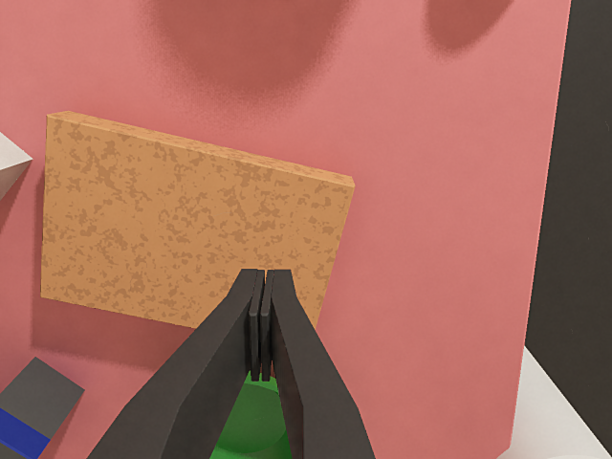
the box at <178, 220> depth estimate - 219 millimeters
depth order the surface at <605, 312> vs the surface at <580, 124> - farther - the surface at <605, 312>
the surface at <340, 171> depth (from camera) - 232 millimeters
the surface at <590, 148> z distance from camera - 946 millimeters
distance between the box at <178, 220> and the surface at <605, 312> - 1181 millimeters
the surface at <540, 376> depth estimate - 350 millimeters
